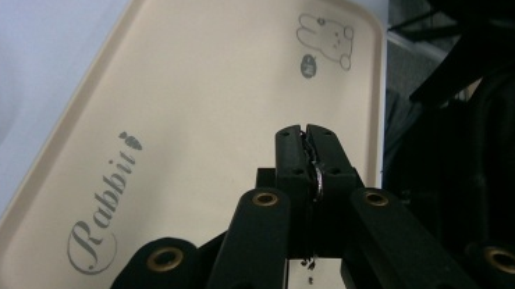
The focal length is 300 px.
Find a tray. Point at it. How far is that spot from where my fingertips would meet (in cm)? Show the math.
Where the fingertips would meet: pixel (299, 161), depth ≈ 11.4 cm
Tray: pixel (240, 54), depth ≈ 30.2 cm
Ahead = object depth - fingertip depth = 30.2 - 11.4 = 18.8 cm
Right of the fingertips ≈ -4.4 cm
Down from the fingertips ≈ -9.5 cm
Total distance = sqrt(ahead^2 + right^2 + down^2) = sqrt(18.8^2 + (-4.4)^2 + (-9.5)^2) = 21.5 cm
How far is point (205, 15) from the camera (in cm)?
30.5
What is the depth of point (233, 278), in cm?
4.9
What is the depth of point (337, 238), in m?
0.080
